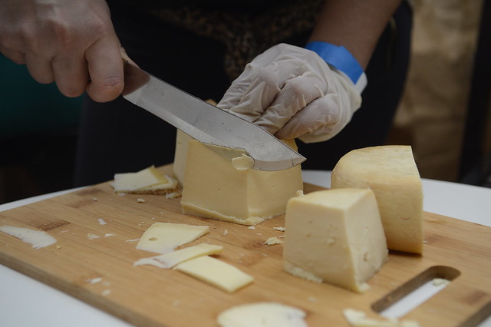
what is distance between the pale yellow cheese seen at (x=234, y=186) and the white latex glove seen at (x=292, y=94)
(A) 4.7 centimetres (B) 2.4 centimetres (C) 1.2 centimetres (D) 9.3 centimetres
D
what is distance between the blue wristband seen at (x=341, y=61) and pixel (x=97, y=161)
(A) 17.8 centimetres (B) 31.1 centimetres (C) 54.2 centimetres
B
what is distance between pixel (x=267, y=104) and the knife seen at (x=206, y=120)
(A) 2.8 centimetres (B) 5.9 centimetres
B
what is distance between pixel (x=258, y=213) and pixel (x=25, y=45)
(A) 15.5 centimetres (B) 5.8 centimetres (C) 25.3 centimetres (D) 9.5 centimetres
C
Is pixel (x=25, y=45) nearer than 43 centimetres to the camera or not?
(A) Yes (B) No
B
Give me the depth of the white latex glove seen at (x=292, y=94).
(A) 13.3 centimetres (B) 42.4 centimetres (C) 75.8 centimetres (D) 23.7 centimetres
C
